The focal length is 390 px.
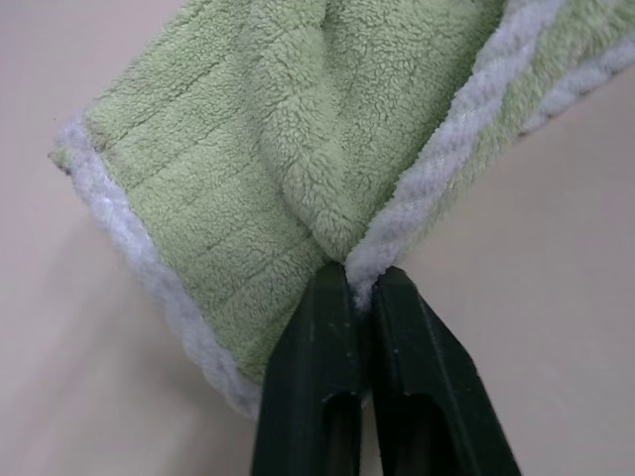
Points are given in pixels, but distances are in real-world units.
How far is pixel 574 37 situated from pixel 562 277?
0.048 m

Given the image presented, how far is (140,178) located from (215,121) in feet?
0.089

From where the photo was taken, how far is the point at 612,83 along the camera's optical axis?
0.080 metres

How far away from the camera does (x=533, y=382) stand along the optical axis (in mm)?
80

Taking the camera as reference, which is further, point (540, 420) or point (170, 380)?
point (170, 380)

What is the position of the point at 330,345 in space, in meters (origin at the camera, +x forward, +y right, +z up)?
(0.063, 0.002, -0.017)

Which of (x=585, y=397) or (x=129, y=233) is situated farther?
(x=129, y=233)

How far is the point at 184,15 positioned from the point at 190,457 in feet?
0.403

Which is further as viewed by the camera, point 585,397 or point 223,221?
point 223,221

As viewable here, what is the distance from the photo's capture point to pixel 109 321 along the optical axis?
13.3cm

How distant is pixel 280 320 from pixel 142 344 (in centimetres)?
5.4

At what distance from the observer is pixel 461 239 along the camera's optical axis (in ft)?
0.280

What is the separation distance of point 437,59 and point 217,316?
7.9 centimetres

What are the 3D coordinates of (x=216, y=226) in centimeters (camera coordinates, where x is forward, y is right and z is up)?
(10.2, -2.6, 0.3)

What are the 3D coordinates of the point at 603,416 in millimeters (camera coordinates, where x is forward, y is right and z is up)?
(74, 55, -34)

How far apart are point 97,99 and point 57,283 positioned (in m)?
0.080

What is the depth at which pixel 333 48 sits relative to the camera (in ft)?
0.305

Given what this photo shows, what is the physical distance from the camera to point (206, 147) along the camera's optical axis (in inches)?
4.29

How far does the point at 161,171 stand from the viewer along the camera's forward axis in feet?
0.364

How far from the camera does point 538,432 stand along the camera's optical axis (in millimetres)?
77

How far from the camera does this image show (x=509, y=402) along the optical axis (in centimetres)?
8.1
